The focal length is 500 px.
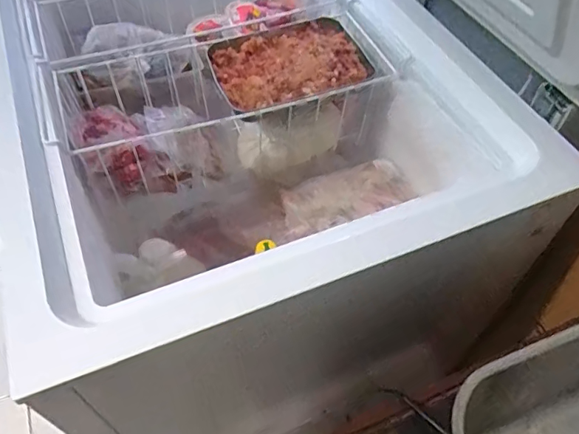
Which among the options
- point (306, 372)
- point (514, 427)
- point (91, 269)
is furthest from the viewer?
point (306, 372)

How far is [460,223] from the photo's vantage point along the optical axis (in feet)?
1.877

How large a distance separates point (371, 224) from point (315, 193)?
1.028 ft

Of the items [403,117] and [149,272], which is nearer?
[149,272]

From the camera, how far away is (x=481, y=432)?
0.925 ft

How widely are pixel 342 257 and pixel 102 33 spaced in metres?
0.663

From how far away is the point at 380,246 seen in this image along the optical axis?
544mm

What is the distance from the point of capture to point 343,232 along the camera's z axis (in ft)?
1.895

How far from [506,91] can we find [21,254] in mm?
1467

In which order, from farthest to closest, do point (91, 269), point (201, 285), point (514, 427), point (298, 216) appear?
point (298, 216), point (91, 269), point (201, 285), point (514, 427)

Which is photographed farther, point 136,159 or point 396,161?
point 396,161

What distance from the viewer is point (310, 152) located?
90.5cm

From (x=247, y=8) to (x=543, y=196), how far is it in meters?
0.666

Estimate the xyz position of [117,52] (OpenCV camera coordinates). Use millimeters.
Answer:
(-293, -281, 850)

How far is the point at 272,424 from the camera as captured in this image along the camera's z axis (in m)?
0.864

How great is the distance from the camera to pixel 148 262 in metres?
0.740

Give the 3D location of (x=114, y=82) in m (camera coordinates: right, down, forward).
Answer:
(-0.321, -0.248, 0.915)

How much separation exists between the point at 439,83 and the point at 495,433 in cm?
59.7

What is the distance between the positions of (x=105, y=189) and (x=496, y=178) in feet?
1.889

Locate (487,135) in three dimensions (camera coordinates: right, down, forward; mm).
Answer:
(281, -116, 706)

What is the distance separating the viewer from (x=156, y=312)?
0.545 metres

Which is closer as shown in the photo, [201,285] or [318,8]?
[201,285]

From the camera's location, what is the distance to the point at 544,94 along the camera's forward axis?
0.690 m
